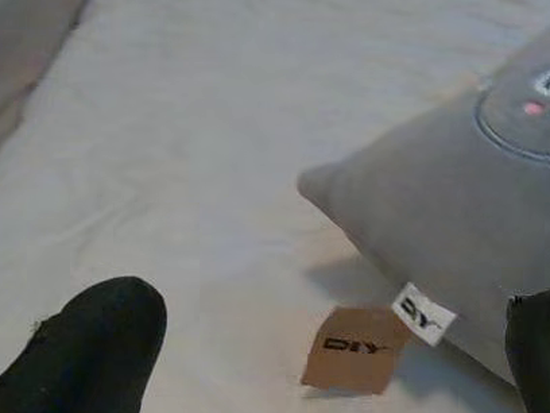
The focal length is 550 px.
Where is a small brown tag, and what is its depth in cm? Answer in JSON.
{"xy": [359, 342], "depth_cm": 24.8}
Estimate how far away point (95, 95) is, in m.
0.540
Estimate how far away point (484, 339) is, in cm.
20.1
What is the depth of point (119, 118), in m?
0.502
